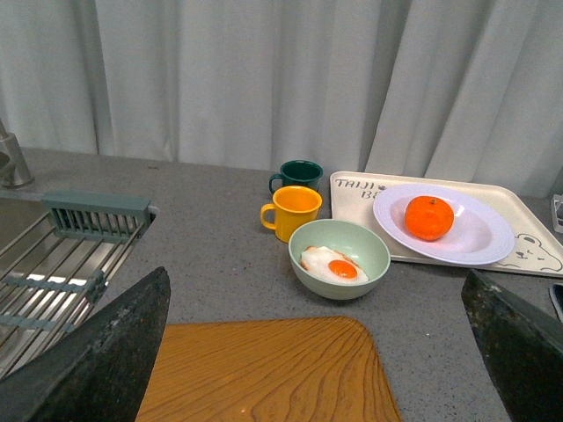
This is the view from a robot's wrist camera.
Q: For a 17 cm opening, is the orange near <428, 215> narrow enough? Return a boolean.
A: true
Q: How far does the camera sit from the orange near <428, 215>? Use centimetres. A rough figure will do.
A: 55 cm.
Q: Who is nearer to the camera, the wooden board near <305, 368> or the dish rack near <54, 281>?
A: The wooden board.
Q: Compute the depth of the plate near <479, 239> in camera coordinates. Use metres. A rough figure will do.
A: The plate near <479, 239> sits about 0.59 m away.
